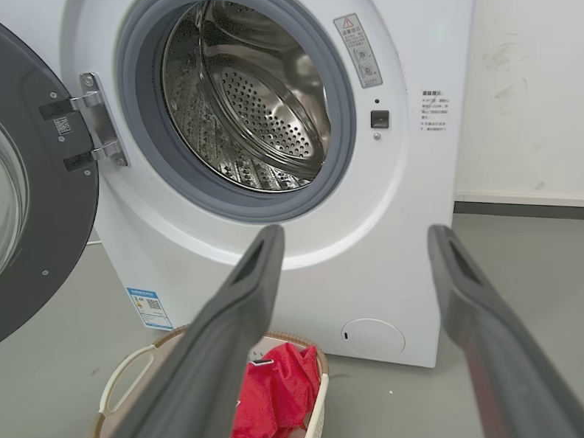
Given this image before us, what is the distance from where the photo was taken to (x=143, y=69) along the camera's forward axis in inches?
21.34

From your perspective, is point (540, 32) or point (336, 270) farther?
point (540, 32)

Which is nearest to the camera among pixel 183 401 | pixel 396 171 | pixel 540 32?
pixel 183 401

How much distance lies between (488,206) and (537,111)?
30.0 cm

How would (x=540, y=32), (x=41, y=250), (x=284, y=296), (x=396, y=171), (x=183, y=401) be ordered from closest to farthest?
(x=183, y=401), (x=396, y=171), (x=41, y=250), (x=284, y=296), (x=540, y=32)

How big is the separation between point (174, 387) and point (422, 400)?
667 millimetres

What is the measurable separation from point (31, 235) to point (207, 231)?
9.08 inches

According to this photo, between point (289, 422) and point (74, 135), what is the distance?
0.508 meters

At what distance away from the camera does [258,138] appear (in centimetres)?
93.2

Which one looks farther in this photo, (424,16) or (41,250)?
(41,250)

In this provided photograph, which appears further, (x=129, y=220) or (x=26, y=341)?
(x=26, y=341)

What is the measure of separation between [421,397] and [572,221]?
0.742 metres

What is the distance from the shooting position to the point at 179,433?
63mm

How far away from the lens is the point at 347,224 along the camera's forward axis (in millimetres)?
539

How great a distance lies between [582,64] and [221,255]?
928 millimetres

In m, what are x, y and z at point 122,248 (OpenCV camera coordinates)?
(-0.303, 0.052, 0.711)

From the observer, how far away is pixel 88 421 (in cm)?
70.3

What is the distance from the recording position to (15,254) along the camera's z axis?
1.737 feet

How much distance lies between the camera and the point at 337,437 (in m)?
0.596

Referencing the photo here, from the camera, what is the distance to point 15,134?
494 millimetres

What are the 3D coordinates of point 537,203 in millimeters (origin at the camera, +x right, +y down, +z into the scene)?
(709, -45, 961)

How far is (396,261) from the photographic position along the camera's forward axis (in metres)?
0.526

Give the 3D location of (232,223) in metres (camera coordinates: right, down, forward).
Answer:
(-0.095, 0.005, 0.616)
